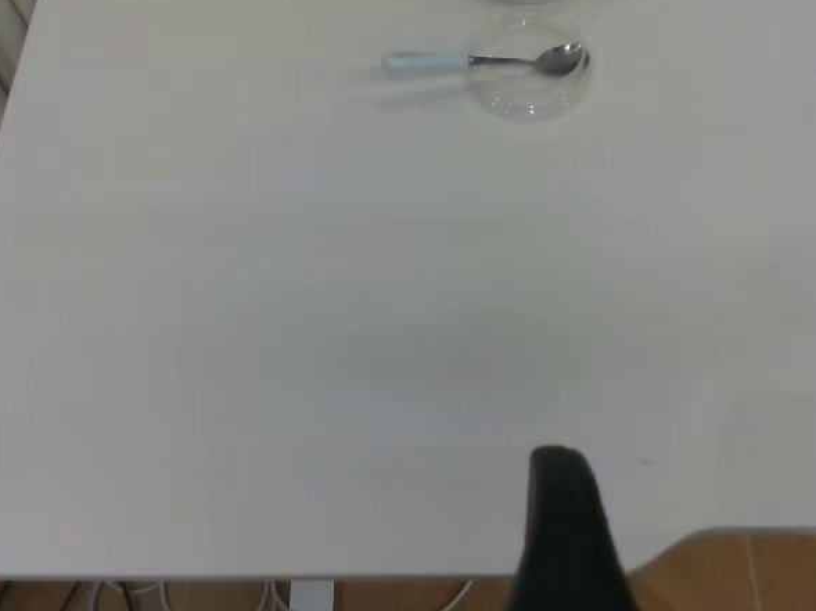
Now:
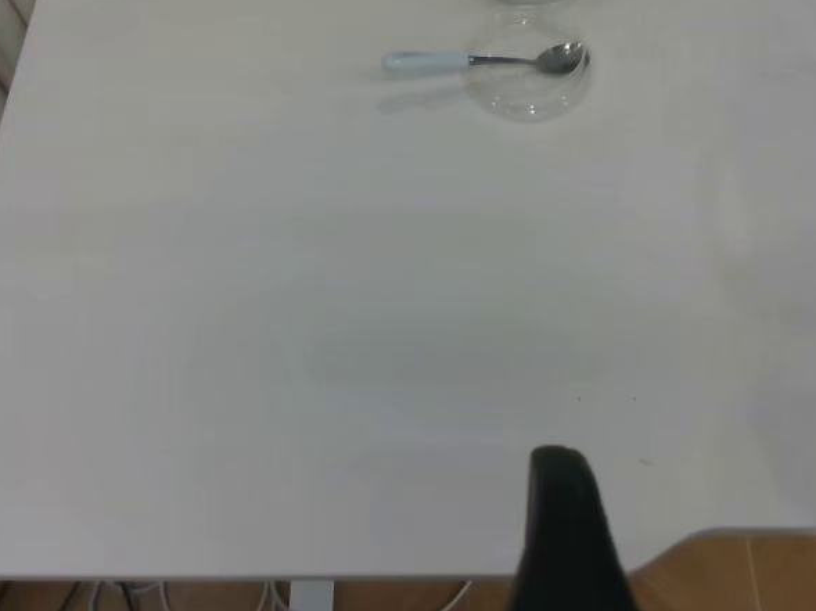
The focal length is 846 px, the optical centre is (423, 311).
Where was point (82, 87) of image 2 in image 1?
[82, 88]
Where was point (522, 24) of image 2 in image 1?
[523, 24]
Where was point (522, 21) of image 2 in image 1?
[522, 21]
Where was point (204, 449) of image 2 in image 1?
[203, 449]
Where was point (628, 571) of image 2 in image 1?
[627, 571]
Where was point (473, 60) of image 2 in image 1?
[473, 60]
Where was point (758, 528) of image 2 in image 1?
[757, 529]
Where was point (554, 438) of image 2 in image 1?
[554, 438]
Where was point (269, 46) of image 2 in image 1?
[269, 46]
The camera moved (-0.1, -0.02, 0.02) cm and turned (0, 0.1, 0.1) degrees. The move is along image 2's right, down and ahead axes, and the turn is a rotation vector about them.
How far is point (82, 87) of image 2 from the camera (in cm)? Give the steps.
Match in image 1: (82, 88)
Lens distortion: small
Corrected for the turn = (82, 88) rotated by (0, -0.1, -0.1) degrees = (80, 88)
Disparity in x = 80 - 82 = -2 px, too small to triangulate
Depth by eye ≈ 59.0 cm
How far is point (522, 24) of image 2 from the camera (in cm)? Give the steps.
Match in image 1: (523, 24)
Lens distortion: small
Corrected for the turn = (523, 24) rotated by (0, -0.1, -0.1) degrees = (521, 24)
Disparity in x = 521 - 522 = -1 px, too small to triangulate
Depth by eye ≈ 60.4 cm
